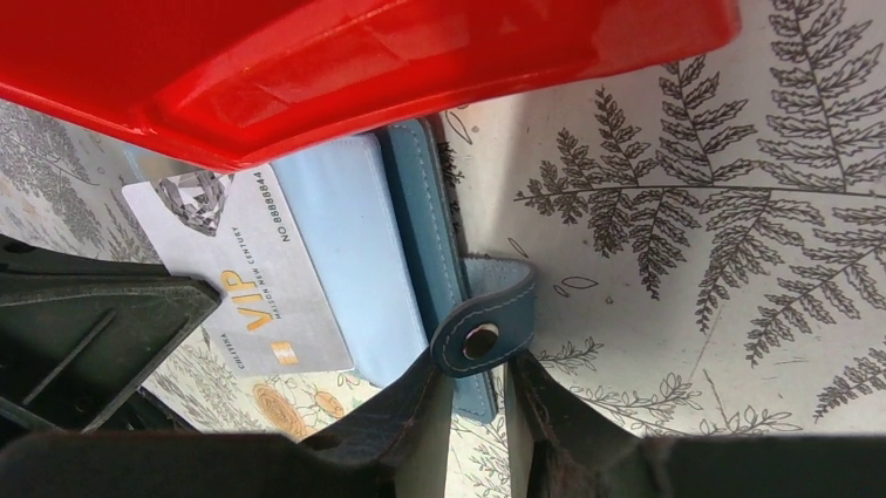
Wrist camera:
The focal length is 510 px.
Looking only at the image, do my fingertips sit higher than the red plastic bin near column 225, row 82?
no

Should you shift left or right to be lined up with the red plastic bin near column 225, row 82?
left

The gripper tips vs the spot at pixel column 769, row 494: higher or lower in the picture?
higher

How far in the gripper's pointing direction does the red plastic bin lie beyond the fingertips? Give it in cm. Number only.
0.7

